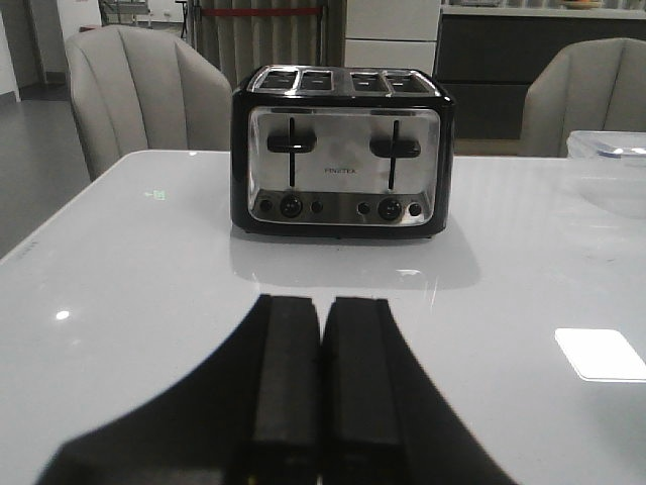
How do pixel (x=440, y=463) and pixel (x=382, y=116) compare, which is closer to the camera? pixel (x=440, y=463)
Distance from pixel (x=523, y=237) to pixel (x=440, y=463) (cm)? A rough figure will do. 61 cm
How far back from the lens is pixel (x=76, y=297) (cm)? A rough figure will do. 48 cm
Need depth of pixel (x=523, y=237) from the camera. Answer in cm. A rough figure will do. 63 cm
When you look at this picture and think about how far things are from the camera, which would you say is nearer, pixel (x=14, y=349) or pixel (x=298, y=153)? pixel (x=14, y=349)
